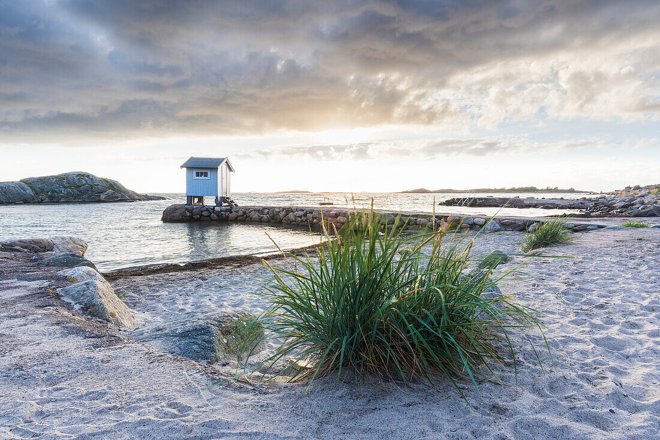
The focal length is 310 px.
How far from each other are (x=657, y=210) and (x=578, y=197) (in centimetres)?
3971

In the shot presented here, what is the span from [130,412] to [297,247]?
9809 mm

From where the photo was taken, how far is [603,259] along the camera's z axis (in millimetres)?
5453

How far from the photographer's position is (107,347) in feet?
8.43

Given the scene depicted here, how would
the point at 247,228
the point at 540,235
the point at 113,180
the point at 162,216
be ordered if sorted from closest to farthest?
the point at 540,235 → the point at 247,228 → the point at 162,216 → the point at 113,180

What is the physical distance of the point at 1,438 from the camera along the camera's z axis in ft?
4.83

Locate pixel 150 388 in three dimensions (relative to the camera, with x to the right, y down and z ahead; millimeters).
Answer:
(-1149, 1084, 1989)

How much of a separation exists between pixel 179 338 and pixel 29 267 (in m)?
4.89

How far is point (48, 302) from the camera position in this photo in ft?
11.8

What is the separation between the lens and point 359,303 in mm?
2057

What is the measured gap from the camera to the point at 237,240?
1338 centimetres

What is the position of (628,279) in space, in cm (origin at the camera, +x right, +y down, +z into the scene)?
(407, 81, 422)

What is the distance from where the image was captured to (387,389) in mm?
1933

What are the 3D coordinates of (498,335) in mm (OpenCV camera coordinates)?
(1427, 984, 2629)

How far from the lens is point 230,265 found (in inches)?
307

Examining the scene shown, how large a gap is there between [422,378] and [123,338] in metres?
2.60

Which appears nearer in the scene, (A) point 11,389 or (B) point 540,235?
(A) point 11,389

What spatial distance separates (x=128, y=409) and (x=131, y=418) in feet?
0.38

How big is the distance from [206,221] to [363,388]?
23.6 metres

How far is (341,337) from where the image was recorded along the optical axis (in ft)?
6.68

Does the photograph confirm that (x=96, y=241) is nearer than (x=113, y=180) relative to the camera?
Yes

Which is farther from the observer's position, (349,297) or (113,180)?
(113,180)

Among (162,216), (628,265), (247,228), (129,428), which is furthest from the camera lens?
(162,216)
